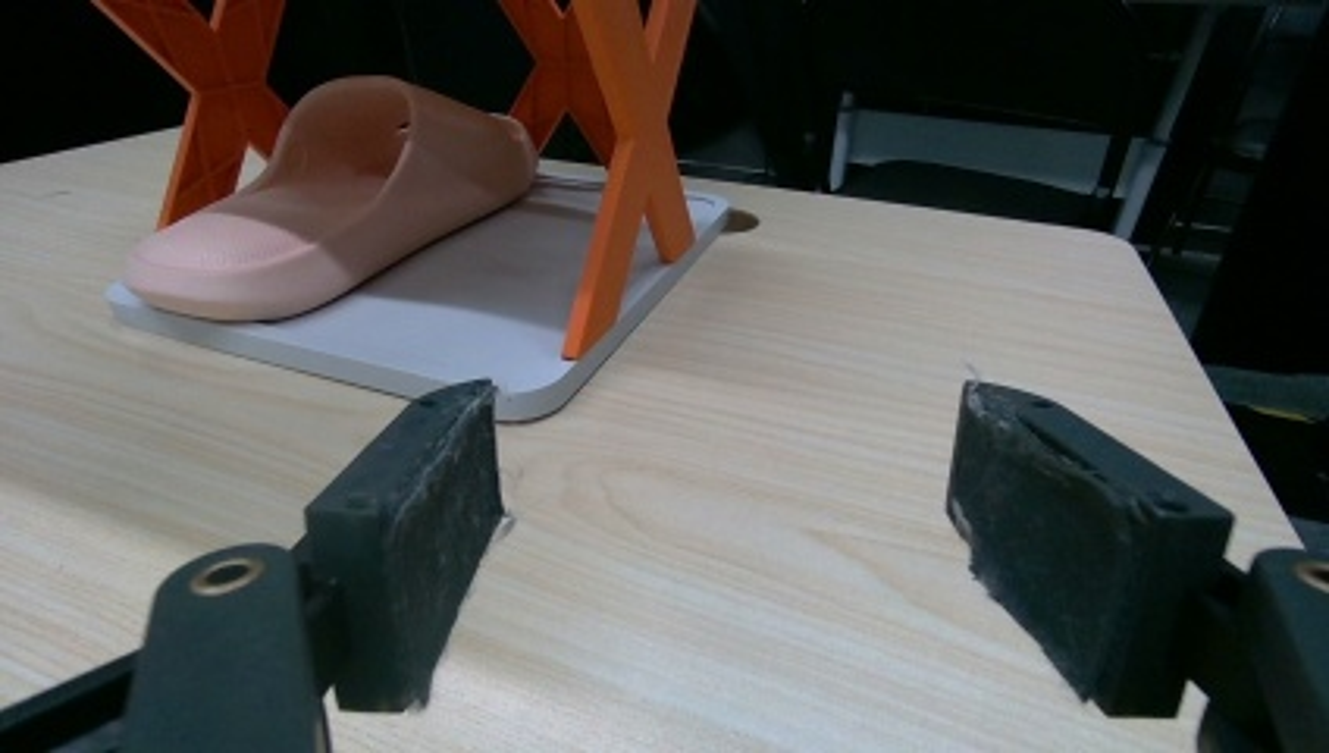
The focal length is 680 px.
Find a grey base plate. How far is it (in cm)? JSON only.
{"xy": [456, 321], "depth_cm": 29.8}
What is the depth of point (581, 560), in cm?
20.0
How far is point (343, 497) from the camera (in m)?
0.066
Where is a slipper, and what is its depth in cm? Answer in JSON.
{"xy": [368, 149], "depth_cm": 40.4}
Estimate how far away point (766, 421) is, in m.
0.260
